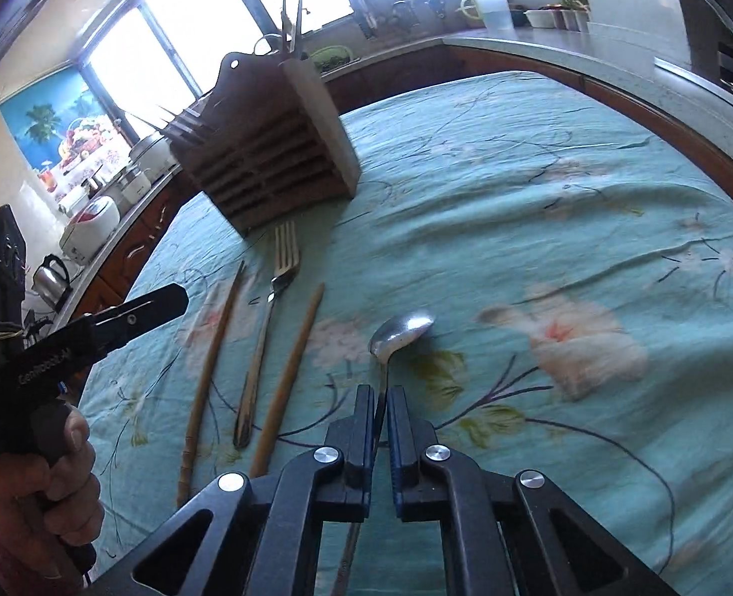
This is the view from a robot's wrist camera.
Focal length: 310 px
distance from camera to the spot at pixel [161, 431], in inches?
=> 7.1 in
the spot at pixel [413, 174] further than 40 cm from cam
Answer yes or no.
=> no
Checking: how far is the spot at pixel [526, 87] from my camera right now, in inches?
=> 12.6 in
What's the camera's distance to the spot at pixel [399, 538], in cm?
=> 9.0 cm
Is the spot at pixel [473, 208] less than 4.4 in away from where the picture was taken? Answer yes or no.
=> no
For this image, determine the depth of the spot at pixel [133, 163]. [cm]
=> 131.6 cm
